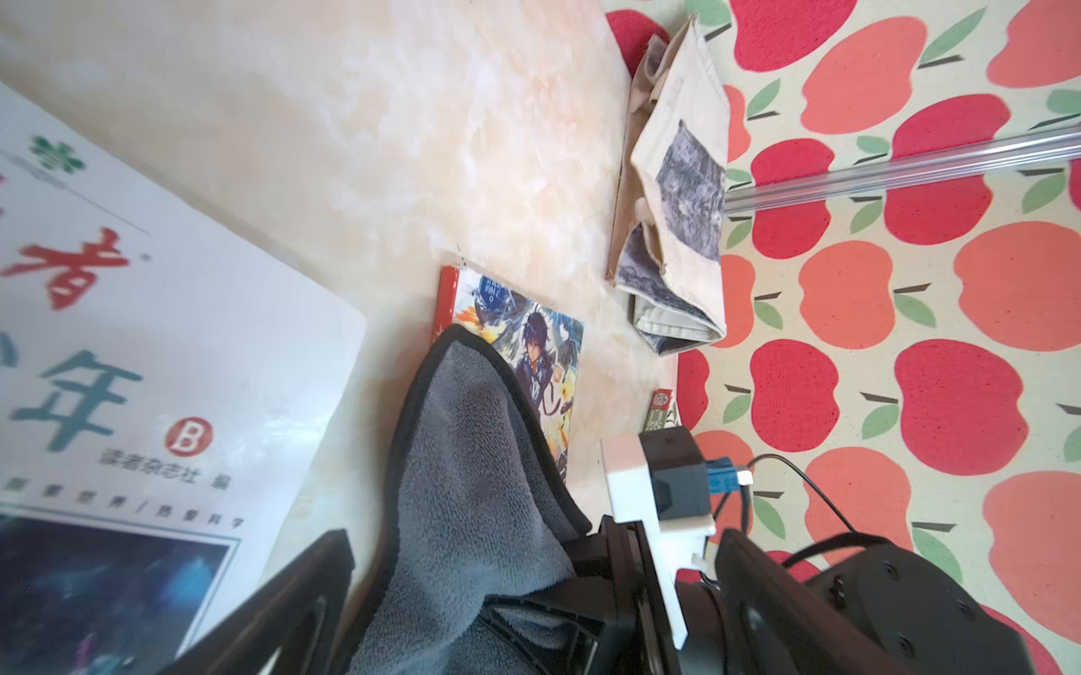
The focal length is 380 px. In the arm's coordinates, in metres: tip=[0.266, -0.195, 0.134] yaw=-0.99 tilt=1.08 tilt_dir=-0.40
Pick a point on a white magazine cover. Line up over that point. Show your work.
White magazine cover: at (178, 355)
Where the gripper would land: (294, 464)
Offset right in the picture ~ -0.045 m
Offset up in the picture ~ 0.045 m
Picture right, in the arm's axes = (cos(yaw), sin(yaw)) = (cos(-0.99), sin(-0.99)) = (0.549, -0.836)
Picture up, in the arm's axes = (-sin(yaw), cos(yaw)) = (0.836, 0.549)
Move = offset right * picture right + offset up * picture up = -0.045 * (0.549, -0.836) + 0.045 * (0.836, 0.549) = (0.013, 0.062) m
New position = tip + move = (0.266, -0.195) + (0.013, 0.062) = (0.279, -0.133) m
Distance to move = sqrt(0.013**2 + 0.062**2) = 0.063 m
Lined up to begin with (within 0.02 m)? 0.063 >= 0.02, so no
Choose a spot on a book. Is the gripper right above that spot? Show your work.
Book: at (531, 333)
Where the gripper would land: (294, 464)
Offset right in the picture ~ 0.154 m
Offset up in the picture ~ 0.057 m
Picture right, in the arm's axes = (cos(yaw), sin(yaw)) = (cos(-0.99), sin(-0.99)) = (0.549, -0.836)
Picture up, in the arm's axes = (-sin(yaw), cos(yaw)) = (0.836, 0.549)
Move = offset right * picture right + offset up * picture up = 0.154 * (0.549, -0.836) + 0.057 * (0.836, 0.549) = (0.132, -0.097) m
New position = tip + move = (0.266, -0.195) + (0.132, -0.097) = (0.398, -0.292) m
Distance to move = sqrt(0.132**2 + (-0.097)**2) = 0.164 m
Lined up (within 0.02 m)? 0.164 >= 0.02, so no
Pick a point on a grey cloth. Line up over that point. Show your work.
Grey cloth: at (482, 516)
Where the gripper would land: (294, 464)
Offset right in the picture ~ 0.061 m
Offset up in the picture ~ -0.029 m
Picture right, in the arm's axes = (cos(yaw), sin(yaw)) = (cos(-0.99), sin(-0.99)) = (0.549, -0.836)
Picture up, in the arm's axes = (-sin(yaw), cos(yaw)) = (0.836, 0.549)
Move = offset right * picture right + offset up * picture up = 0.061 * (0.549, -0.836) + (-0.029) * (0.836, 0.549) = (0.009, -0.067) m
New position = tip + move = (0.266, -0.195) + (0.009, -0.067) = (0.275, -0.262) m
Distance to move = sqrt(0.009**2 + (-0.067)**2) = 0.068 m
Lined up to begin with (within 0.02 m)? 0.068 >= 0.02, so no
